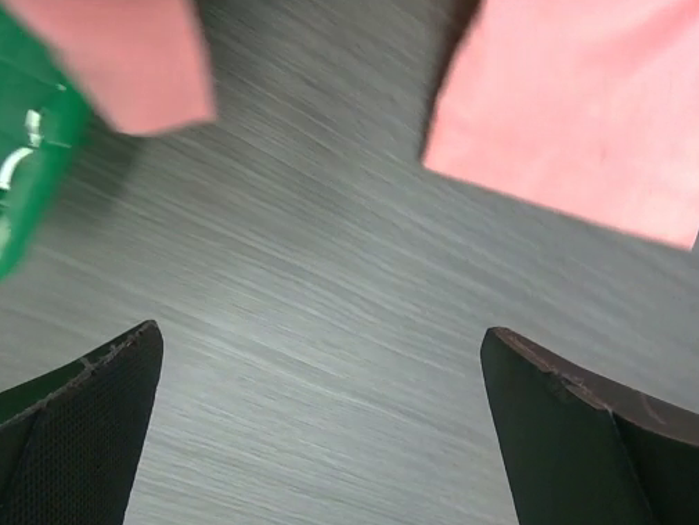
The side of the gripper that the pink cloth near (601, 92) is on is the right.
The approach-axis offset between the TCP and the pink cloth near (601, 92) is 181 mm.
